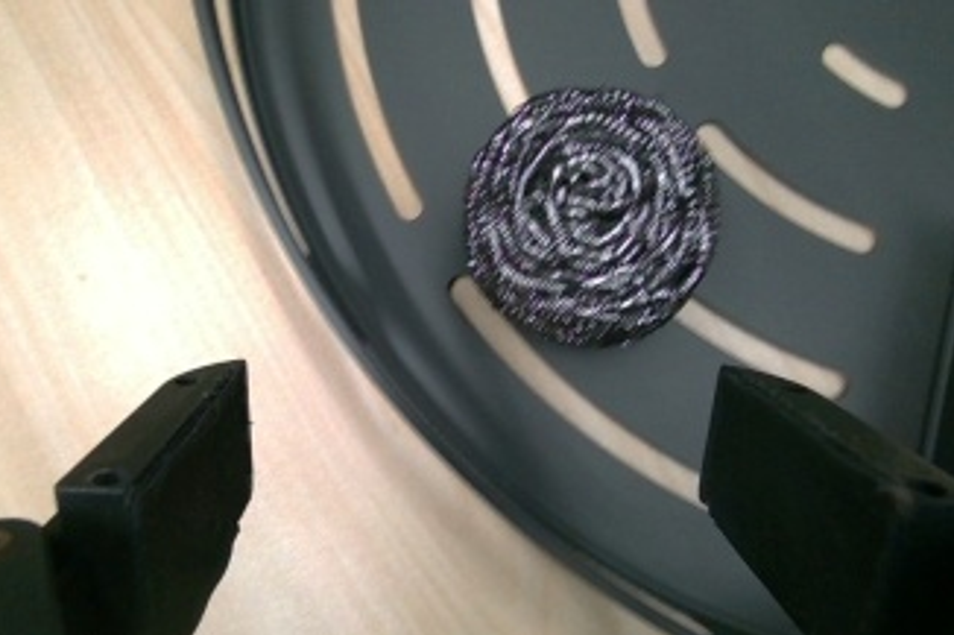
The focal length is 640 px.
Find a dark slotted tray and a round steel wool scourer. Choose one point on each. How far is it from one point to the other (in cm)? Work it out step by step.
Dark slotted tray: at (844, 305), depth ≈ 17.2 cm
Round steel wool scourer: at (589, 185), depth ≈ 14.1 cm
Gap in the image plane ≈ 8.2 cm
Depth gap = 17.2 - 14.1 = 3.1 cm
Straight-line distance = √(gap in the image plane² + depth gap²) = √(8.2² + 3.1²) = 8.8 cm
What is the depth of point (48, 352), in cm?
18.8
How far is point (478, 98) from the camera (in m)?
0.181
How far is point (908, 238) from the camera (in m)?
0.171
